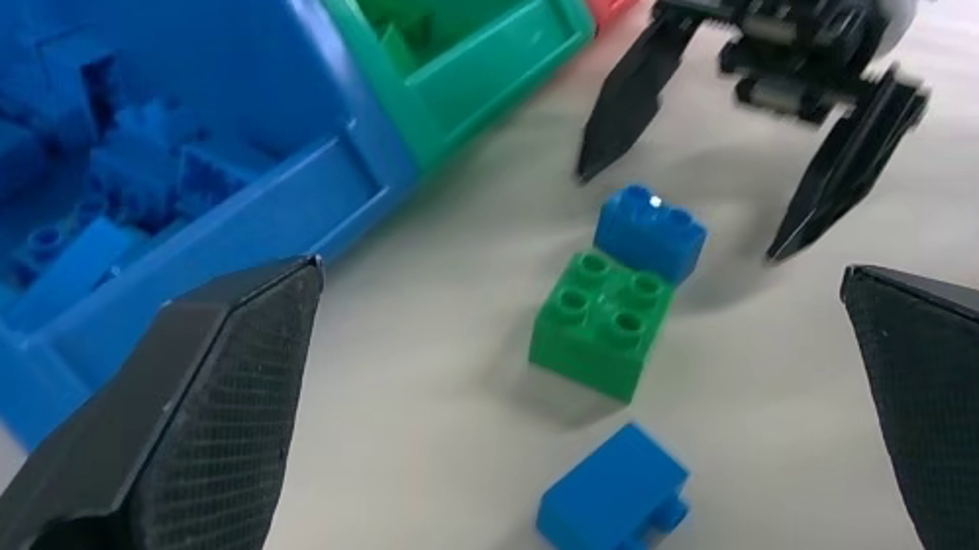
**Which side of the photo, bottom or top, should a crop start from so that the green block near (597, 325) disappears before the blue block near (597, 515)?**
top

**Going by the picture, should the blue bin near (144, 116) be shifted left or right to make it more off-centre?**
left

